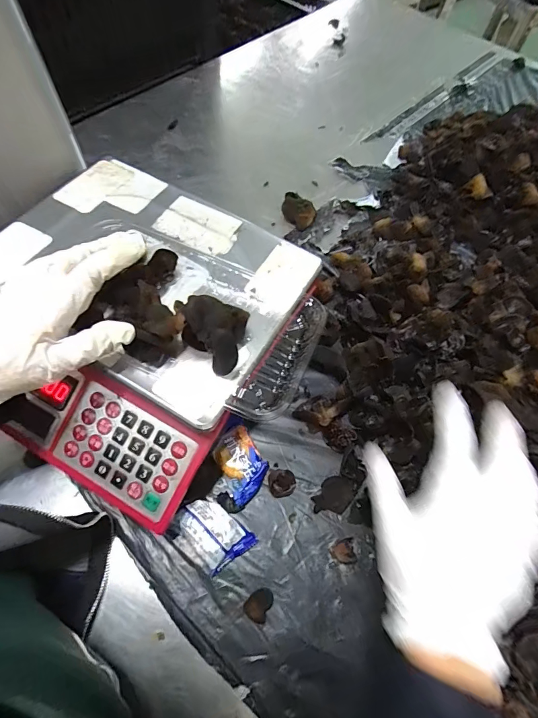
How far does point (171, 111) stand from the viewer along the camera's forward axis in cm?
67.0

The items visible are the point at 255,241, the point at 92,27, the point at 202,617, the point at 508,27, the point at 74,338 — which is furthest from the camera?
the point at 508,27

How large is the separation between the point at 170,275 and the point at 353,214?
343 millimetres

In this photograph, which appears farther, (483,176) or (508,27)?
(508,27)

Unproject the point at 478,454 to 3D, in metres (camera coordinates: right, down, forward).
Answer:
(0.155, 0.070, 0.284)

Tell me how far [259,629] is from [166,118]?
2.456 ft

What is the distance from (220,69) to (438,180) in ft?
1.637

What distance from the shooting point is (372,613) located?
13.66 inches

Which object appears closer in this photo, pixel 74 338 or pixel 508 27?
pixel 74 338

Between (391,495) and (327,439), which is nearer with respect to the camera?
(391,495)

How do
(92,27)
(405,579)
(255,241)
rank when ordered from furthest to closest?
(92,27), (255,241), (405,579)

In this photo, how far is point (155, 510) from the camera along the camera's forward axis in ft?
1.106

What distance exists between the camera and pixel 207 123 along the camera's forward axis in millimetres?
672

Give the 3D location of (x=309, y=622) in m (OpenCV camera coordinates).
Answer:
(0.036, 0.234, 0.342)

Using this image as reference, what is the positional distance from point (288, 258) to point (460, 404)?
0.713ft

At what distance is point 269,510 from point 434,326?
0.263 meters

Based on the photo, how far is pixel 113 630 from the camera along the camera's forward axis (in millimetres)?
331

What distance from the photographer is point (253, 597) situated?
0.349 metres

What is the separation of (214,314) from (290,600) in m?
0.266

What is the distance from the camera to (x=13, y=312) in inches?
11.23

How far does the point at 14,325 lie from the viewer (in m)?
0.279

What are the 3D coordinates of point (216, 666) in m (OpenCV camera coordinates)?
(-0.045, 0.261, 0.326)

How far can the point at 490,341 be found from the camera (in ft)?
1.357
